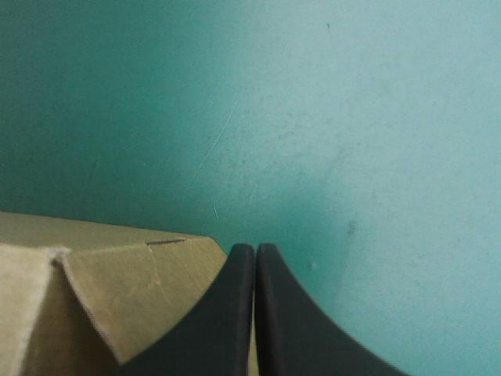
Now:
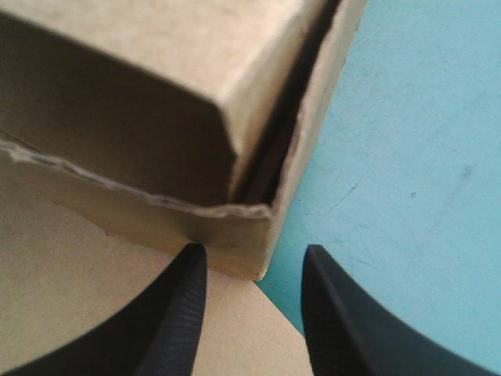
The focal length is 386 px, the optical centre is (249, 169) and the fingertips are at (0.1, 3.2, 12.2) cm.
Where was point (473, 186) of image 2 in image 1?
[361, 240]
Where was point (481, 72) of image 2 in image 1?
[336, 125]
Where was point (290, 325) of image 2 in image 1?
out of view
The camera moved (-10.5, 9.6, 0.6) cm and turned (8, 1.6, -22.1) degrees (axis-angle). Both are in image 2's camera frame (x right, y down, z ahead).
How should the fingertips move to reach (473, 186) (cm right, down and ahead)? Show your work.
In image 1: (361, 240)
Lens distortion: small
Corrected for the turn = (361, 240) rotated by (-8, -1.6, 22.1) degrees = (308, 333)
Parallax in x = 308 - 473 = -165 px
Pixels from centre = 308 - 249 = 59 px
Depth = (focal length · move right - pixels from centre · move ahead) / parallax = (386 · (-10.5) - 59 · 0.6) / (-165) = (-4053 - 35.4) / (-165) = -4088.4 / (-165) = 24.8 cm
Right of the camera ≈ 14.2 cm
Down from the camera ≈ 1.1 cm
Offset = (right, down, depth) - fingertips = (14.2, 1.1, 24.8) - (0.1, 3.2, 12.2) = (14.1, -2.1, 12.6) cm
If I closed now, would that point be between the fingertips? no
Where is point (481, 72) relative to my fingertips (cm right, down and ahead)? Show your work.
In image 1: (336, 125)
Lens distortion: small
Corrected for the turn = (336, 125) rotated by (-8, -1.6, 22.1) degrees = (325, 212)
Parallax in x = 325 - 481 = -156 px
Pixels from centre = 325 - 249 = 76 px
Depth = (focal length · move right - pixels from centre · move ahead) / parallax = (386 · (-10.5) - 76 · 0.6) / (-156) = (-4053 - 45.6) / (-156) = -4098.6 / (-156) = 26.3 cm
Right of the camera ≈ 15.6 cm
Down from the camera ≈ -6.6 cm
Offset = (right, down, depth) - fingertips = (15.6, -6.6, 26.3) - (0.1, 3.2, 12.2) = (15.5, -9.8, 14.1) cm
If I closed now, would that point be between the fingertips? no
